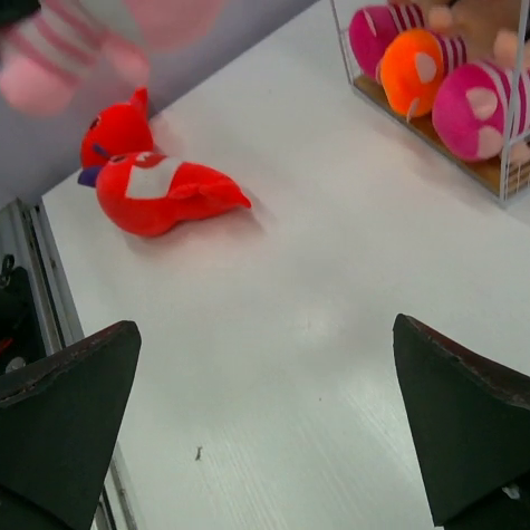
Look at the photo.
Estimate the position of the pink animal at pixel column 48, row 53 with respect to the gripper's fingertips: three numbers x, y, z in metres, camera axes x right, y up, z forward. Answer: (-0.135, 0.152, 0.116)
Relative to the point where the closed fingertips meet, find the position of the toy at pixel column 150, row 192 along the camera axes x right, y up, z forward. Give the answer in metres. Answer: (-0.149, 0.112, 0.372)
